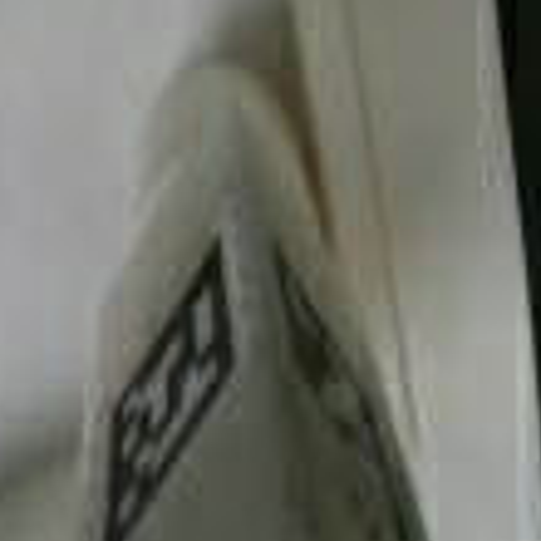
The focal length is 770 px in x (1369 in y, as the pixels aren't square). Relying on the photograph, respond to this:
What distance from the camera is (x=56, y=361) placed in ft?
0.504

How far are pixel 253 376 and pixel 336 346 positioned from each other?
0.028 meters

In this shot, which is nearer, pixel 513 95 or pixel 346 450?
pixel 346 450

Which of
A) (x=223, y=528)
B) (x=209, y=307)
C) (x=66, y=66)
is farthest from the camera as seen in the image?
(x=66, y=66)

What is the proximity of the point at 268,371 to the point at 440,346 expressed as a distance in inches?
2.69

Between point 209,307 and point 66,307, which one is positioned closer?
point 209,307

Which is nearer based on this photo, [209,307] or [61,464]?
[209,307]

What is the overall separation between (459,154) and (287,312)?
0.054 m

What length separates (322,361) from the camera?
90mm

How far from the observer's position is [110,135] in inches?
5.71

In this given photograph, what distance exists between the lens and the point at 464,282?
13.4cm

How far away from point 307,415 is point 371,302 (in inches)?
2.39

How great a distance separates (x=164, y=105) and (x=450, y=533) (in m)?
0.068

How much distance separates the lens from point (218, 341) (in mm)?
86

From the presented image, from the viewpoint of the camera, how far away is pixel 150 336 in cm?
10.3

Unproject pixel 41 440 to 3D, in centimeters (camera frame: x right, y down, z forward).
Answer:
(-4.7, 2.0, 15.7)

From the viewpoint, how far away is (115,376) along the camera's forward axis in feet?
0.350

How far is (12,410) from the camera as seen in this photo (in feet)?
0.507

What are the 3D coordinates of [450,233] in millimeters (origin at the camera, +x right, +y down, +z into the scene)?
(30, -4, 132)

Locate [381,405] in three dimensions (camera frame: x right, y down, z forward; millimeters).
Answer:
(15, 11, 111)

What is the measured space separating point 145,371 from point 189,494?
25mm

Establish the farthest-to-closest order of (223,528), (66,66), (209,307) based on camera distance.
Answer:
(66,66)
(209,307)
(223,528)

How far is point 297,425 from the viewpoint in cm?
7.0
